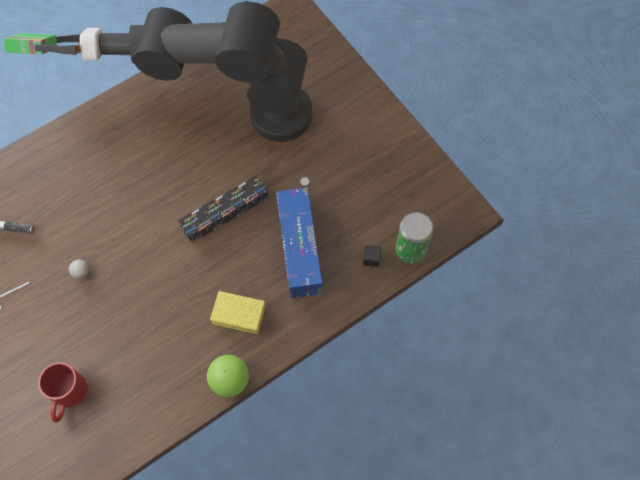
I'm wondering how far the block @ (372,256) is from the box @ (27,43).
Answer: 2.8 ft
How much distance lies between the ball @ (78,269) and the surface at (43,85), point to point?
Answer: 4.3 ft
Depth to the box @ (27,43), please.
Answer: 5.4 ft
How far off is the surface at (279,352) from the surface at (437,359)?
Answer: 2.8 ft
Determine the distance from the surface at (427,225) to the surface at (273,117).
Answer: 1.4 ft
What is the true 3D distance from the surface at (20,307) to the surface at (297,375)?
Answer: 3.0 ft
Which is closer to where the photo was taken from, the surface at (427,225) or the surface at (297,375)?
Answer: the surface at (427,225)
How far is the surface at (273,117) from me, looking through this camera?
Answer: 5.6 ft
